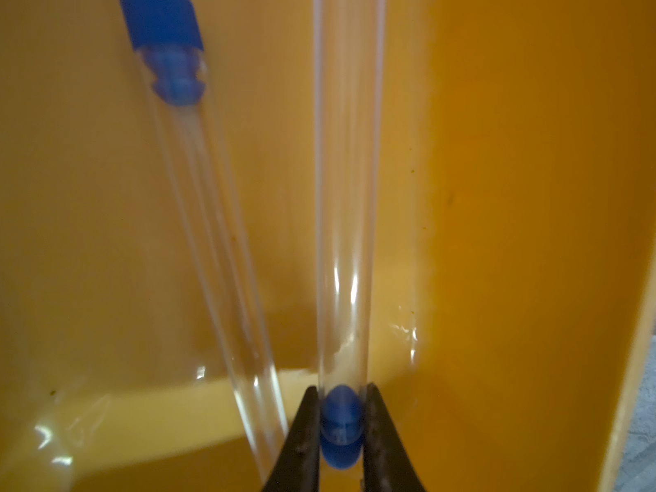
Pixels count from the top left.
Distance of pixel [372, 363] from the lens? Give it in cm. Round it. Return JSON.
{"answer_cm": 11}

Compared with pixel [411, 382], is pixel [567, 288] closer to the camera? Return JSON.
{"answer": true}

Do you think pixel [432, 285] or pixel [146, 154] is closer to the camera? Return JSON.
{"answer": "pixel [146, 154]"}

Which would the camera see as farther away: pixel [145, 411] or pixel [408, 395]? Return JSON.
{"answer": "pixel [408, 395]"}

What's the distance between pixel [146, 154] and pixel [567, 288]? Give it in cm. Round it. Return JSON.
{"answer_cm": 11}

